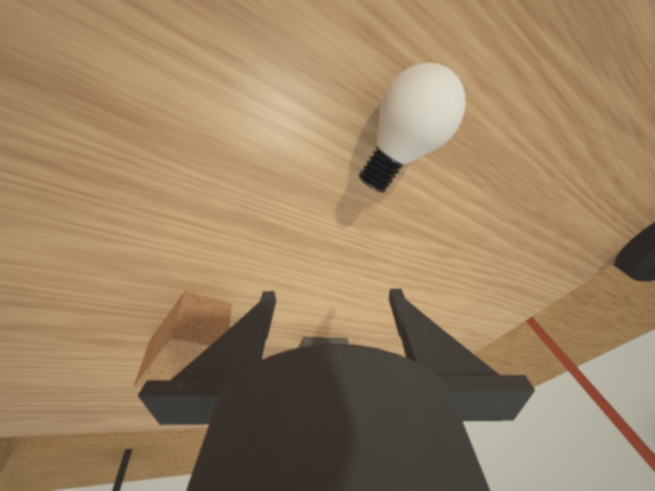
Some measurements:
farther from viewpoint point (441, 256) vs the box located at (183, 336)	point (441, 256)
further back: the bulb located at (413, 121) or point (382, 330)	point (382, 330)
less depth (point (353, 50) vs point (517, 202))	point (353, 50)
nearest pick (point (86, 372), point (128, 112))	point (128, 112)
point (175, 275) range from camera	0.173 m
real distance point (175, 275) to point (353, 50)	0.165 m
